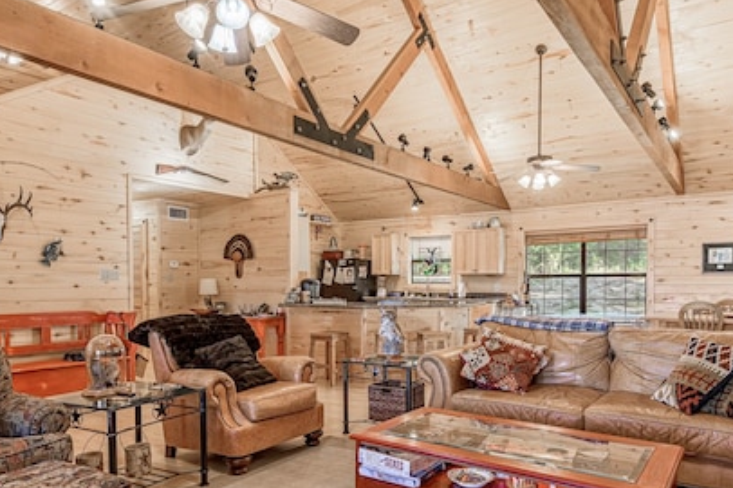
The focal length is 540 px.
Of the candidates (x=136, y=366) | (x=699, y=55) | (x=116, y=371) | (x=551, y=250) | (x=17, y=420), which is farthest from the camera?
(x=551, y=250)

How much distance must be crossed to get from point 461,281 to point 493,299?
2.24 feet

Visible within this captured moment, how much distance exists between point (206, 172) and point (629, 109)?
5071 mm

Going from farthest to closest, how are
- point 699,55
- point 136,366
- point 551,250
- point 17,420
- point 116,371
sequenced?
point 551,250 → point 136,366 → point 699,55 → point 116,371 → point 17,420

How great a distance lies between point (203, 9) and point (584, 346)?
10.7 ft

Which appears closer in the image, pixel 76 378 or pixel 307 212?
pixel 76 378

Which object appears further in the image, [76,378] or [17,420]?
[76,378]

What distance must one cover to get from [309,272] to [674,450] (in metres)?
7.04

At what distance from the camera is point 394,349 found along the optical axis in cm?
431

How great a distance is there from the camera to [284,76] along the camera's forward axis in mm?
5140

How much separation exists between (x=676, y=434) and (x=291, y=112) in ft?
12.1

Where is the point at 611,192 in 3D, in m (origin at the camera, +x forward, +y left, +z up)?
(7.59, -3.38, 0.68)

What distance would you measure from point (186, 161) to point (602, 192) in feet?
18.3

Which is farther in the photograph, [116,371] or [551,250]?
[551,250]

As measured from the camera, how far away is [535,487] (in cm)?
226

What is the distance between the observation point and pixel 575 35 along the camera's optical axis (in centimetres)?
275

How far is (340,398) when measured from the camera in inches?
214

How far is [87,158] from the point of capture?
5.86 m

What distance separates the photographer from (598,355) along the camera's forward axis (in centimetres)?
376

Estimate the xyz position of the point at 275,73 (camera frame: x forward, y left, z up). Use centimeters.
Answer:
(684, 112, 205)

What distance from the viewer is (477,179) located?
783 centimetres

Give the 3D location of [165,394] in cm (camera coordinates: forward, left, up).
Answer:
(300, 115, -87)

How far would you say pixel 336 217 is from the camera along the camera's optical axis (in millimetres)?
9840
